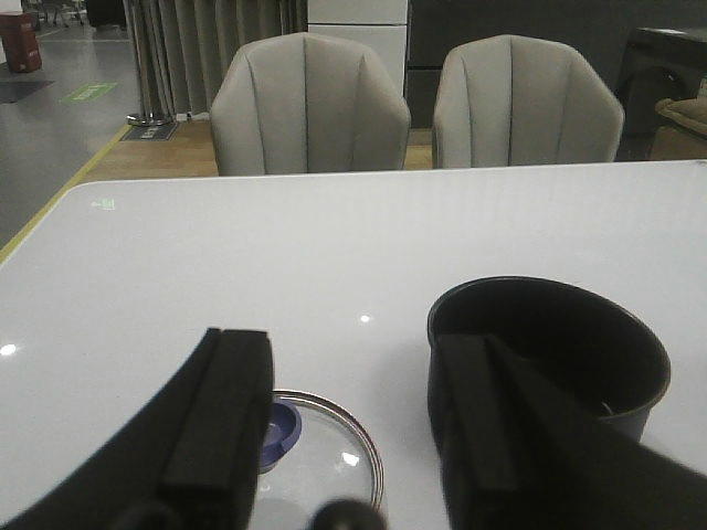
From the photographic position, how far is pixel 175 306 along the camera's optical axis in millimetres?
588

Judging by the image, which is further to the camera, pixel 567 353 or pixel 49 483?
pixel 567 353

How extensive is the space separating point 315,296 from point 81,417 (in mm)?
255

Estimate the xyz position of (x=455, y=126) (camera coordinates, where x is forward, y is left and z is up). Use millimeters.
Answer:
(1325, -247, 279)

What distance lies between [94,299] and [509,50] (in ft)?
3.929

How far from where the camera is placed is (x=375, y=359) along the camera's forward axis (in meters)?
0.510

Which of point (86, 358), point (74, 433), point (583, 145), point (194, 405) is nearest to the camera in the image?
point (194, 405)

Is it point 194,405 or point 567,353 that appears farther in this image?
point 567,353

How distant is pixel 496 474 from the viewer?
82mm

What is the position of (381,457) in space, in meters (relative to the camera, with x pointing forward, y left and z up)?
(0.413, -0.021, -0.165)

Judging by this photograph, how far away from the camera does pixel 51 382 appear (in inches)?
19.01

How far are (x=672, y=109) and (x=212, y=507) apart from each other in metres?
2.053

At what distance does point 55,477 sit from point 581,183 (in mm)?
840

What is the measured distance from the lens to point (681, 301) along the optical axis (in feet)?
2.000

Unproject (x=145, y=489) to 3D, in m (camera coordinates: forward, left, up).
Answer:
(0.070, 0.027, -0.032)

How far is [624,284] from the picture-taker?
642mm

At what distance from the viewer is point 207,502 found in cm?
7.5

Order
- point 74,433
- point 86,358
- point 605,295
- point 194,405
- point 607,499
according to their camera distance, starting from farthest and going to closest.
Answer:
point 605,295
point 86,358
point 74,433
point 194,405
point 607,499

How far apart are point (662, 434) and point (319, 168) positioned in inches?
43.41

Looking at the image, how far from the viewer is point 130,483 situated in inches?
2.78

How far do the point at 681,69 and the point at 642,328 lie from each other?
1997 millimetres

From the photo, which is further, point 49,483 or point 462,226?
point 462,226

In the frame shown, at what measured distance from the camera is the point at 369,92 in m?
1.332
